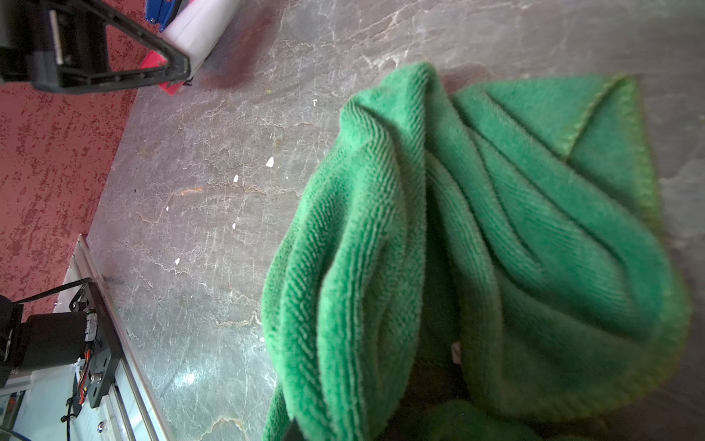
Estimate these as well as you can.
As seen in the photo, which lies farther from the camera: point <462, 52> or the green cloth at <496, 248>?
point <462, 52>
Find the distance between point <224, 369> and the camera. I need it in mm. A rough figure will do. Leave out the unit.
193
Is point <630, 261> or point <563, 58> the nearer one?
point <630, 261>
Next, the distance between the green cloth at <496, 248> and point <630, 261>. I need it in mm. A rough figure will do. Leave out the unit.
34
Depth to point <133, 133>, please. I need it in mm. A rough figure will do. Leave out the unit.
465
